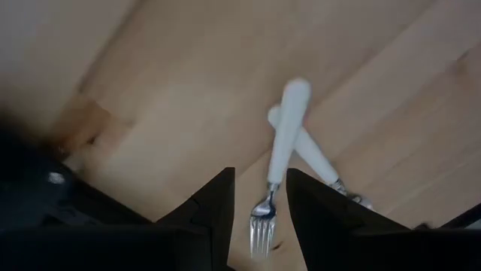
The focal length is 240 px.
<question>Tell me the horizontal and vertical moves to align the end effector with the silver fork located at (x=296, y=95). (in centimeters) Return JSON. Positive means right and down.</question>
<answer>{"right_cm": 3, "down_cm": -2}</answer>
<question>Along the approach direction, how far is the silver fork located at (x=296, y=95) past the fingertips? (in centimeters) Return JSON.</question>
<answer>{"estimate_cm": 8}</answer>
